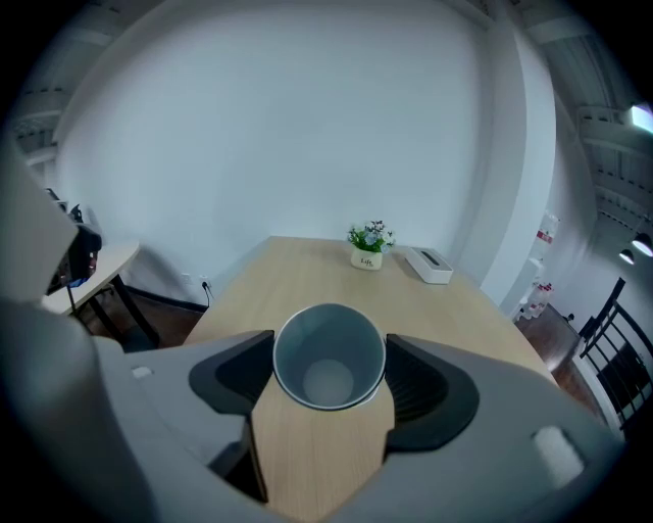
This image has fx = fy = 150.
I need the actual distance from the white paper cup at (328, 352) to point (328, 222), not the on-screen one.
Approximately 716mm.
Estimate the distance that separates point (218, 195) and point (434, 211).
Approximately 1182mm.
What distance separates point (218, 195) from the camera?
Approximately 702mm.
